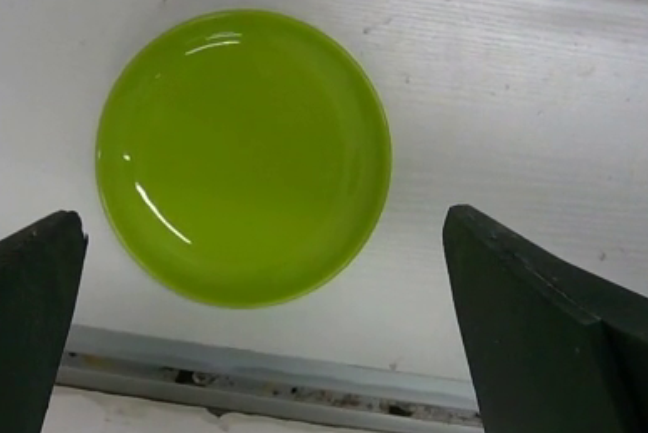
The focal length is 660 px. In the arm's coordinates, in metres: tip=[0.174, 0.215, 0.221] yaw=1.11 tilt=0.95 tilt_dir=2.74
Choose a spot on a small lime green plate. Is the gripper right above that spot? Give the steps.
Small lime green plate: pixel (244, 157)
Where the gripper would land: (308, 200)
Offset right in the picture ≈ -0.033 m
Offset up in the picture ≈ 0.022 m
Picture right, in the arm's axes = (cos(yaw), sin(yaw)) = (cos(1.11), sin(1.11)) = (0.445, 0.896)
Picture up, in the arm's axes = (-sin(yaw), cos(yaw)) = (-0.896, 0.445)
Move = offset right · picture right + offset up · picture up = -0.033 · (0.445, 0.896) + 0.022 · (-0.896, 0.445) = (-0.034, -0.020) m
New position = tip + move = (0.174, 0.215) + (-0.034, -0.020) = (0.140, 0.195) m
Distance to move = √((-0.034)² + (-0.020)²) = 0.039 m
Lined up (within 0.02 m)? 0.039 ≥ 0.02, so no
